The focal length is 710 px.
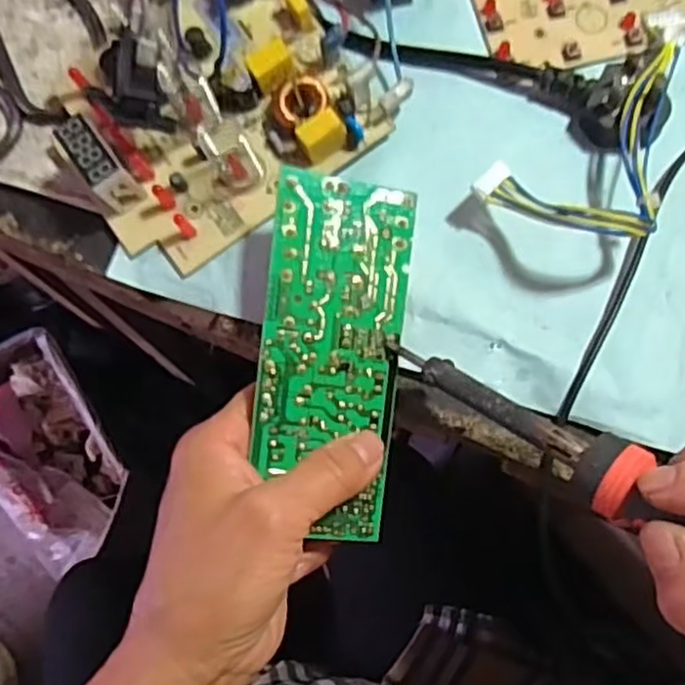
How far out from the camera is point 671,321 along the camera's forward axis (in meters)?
0.285

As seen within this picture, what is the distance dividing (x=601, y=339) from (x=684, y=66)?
13.9 centimetres

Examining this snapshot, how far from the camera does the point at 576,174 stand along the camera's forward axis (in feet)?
1.026

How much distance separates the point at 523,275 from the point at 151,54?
6.56 inches

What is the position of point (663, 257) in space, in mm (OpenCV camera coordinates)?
(138, -35, 295)

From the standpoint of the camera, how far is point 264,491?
0.247m

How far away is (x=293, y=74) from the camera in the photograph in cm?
31.6

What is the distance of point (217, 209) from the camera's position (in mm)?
321

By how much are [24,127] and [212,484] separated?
193 millimetres

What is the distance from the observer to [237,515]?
242mm

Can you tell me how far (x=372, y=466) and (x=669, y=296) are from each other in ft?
0.471

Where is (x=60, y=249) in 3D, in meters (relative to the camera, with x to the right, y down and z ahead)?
(-0.120, -0.037, 0.333)

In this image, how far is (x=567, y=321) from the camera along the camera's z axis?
290 millimetres

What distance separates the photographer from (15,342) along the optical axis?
1.021 metres

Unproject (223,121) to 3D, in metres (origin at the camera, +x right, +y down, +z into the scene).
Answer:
(-0.048, -0.092, 0.328)

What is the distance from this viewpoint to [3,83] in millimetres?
358
